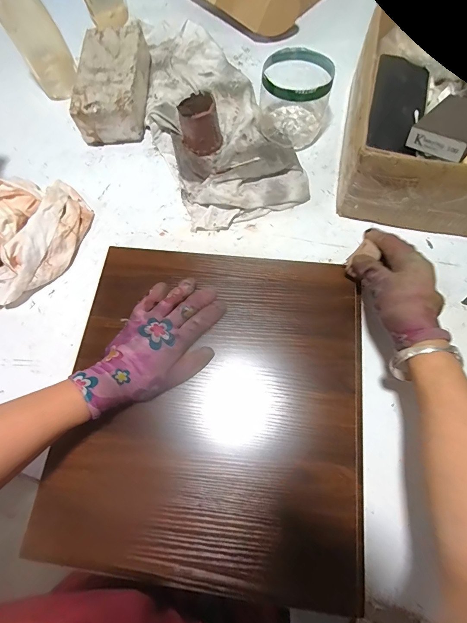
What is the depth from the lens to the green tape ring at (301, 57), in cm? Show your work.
Opposite edges: (261, 74), (335, 74)
Actual size across the line of sight ≈ 10.6 cm
Apparent size = 335 − 261 = 74 px
Focal length ≈ 330 px
Depth = focal length × actual size ÷ apparent size = 330 × 10.6 ÷ 74 = 47.3 cm
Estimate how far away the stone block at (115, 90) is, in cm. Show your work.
Opposite edges: (130, 20), (117, 144)
Actual size across the line of sight ≈ 21.5 cm
Apparent size = √((130 − 117)² + (144 − 20)²) = 125 px
Depth = focal length × actual size ÷ apparent size = 330 × 21.5 ÷ 125 = 56.8 cm
